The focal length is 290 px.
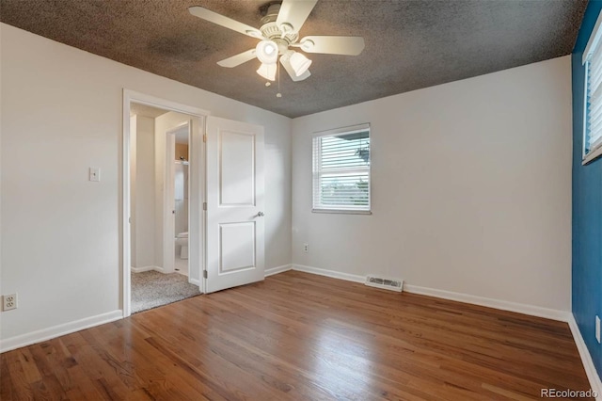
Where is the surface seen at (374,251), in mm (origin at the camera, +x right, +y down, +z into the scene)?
(958, 665, 3801)

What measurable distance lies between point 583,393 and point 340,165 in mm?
3145

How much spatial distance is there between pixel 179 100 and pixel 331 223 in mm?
2498

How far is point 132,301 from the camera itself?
10.4ft

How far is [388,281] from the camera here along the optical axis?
3641 millimetres

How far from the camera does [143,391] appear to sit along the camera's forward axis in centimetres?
170

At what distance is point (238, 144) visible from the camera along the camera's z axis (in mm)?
3766

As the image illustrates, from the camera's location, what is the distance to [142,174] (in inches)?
180

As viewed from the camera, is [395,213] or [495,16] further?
[395,213]

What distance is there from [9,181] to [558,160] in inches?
178

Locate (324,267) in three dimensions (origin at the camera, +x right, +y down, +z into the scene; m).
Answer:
(0.34, 0.99, 4.32)

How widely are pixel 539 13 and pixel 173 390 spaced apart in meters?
3.40

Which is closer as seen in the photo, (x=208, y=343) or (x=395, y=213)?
(x=208, y=343)

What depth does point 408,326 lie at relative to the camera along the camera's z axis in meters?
2.56

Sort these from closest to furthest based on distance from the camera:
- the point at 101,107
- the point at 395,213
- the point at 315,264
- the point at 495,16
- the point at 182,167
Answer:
1. the point at 495,16
2. the point at 101,107
3. the point at 395,213
4. the point at 315,264
5. the point at 182,167

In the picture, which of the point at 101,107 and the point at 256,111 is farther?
the point at 256,111

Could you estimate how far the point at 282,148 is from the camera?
15.0 feet

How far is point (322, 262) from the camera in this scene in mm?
4336

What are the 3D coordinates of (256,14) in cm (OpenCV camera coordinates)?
(-31, -130, 204)

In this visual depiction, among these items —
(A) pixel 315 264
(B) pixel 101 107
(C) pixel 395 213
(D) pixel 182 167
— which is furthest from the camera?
(D) pixel 182 167

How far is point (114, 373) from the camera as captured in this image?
1871mm

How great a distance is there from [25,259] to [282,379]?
2.14 metres

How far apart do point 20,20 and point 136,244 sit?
122 inches
